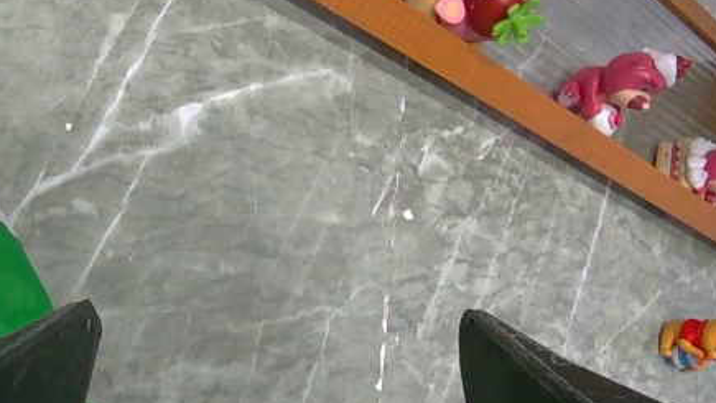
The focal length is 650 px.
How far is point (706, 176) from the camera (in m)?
0.437
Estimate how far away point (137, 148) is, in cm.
24.2
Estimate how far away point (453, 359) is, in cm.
32.3
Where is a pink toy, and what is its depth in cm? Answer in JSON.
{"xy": [596, 92], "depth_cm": 38.6}
